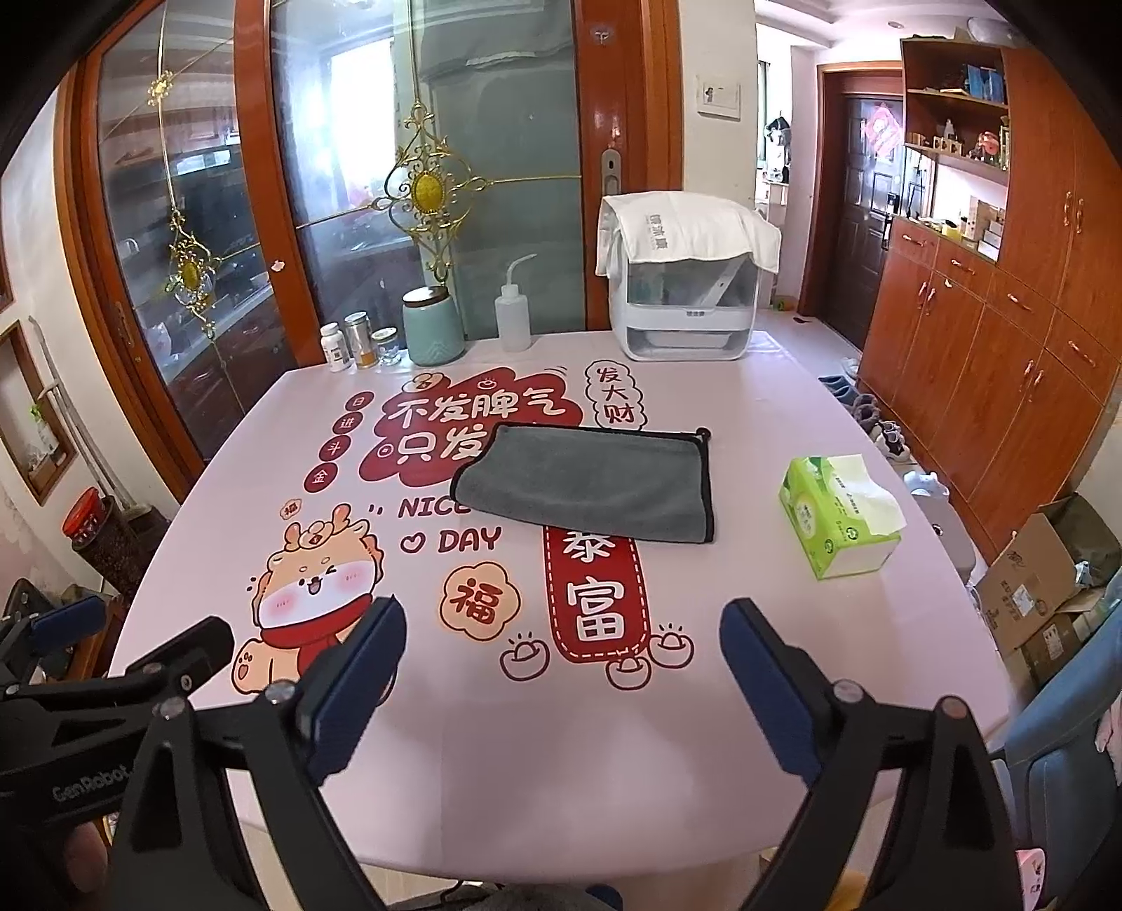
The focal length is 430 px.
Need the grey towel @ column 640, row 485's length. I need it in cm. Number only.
29.8

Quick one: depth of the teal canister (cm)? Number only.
73.0

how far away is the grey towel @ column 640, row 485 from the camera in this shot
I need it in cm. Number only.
50.3

